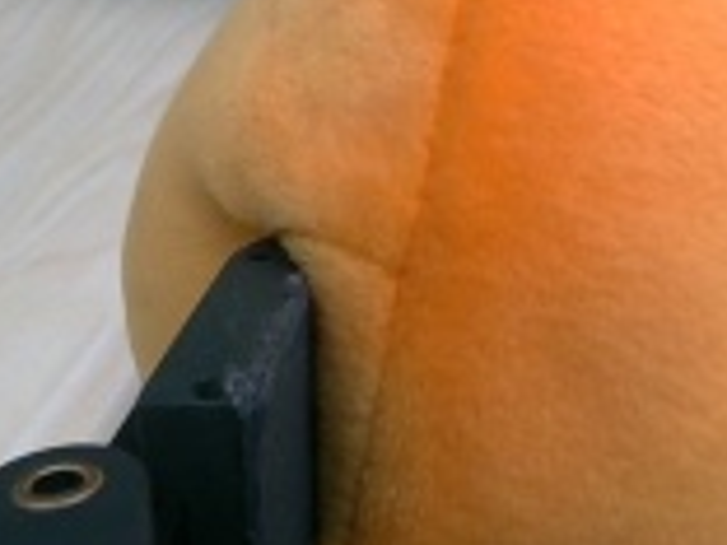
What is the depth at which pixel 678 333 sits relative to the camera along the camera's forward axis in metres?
0.076

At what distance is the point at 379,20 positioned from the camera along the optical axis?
0.086m

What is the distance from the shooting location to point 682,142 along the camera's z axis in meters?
0.077

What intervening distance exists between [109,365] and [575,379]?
161mm

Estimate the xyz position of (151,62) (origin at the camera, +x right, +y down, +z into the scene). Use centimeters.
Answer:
(-5.8, -5.9, 28.9)

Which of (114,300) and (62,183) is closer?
(114,300)

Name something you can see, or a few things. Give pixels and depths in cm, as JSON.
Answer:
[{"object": "plush toy", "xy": [594, 142], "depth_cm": 7.8}]

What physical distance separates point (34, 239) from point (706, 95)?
7.80 inches

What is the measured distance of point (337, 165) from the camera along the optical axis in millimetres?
88

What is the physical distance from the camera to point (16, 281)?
238 mm

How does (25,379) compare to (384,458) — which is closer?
(384,458)

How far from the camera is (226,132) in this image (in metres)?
0.095

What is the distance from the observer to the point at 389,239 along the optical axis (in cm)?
8.5

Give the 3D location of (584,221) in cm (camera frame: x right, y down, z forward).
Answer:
(1.7, -0.4, 7.7)

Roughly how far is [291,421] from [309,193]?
0.021 metres

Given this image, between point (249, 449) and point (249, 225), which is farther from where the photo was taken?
point (249, 225)

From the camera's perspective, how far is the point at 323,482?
87 millimetres

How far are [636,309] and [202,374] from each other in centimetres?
3.3
